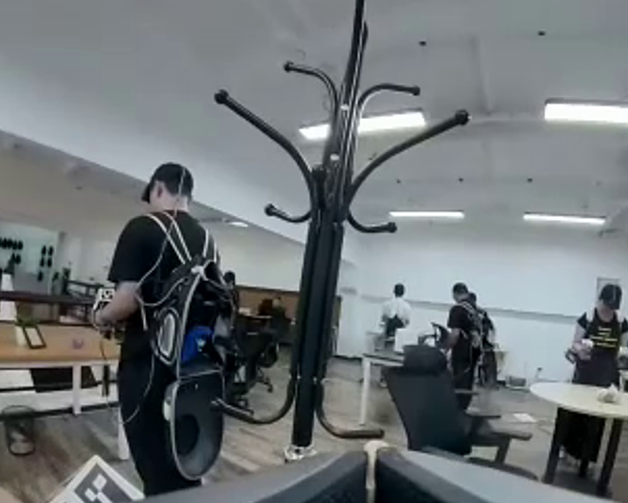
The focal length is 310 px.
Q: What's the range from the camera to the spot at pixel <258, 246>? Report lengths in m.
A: Approximately 6.32 metres.
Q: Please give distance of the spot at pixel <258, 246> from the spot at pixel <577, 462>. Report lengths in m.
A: Approximately 5.96 metres.
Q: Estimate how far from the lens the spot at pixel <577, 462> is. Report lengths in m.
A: Approximately 1.76 metres.
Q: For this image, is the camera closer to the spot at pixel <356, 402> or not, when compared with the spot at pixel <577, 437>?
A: No.
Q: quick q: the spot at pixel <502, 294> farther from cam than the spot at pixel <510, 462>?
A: Yes.
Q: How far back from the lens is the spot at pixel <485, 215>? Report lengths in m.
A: Approximately 5.10 metres.
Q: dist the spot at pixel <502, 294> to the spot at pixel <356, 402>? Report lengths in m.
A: Approximately 3.29 metres.
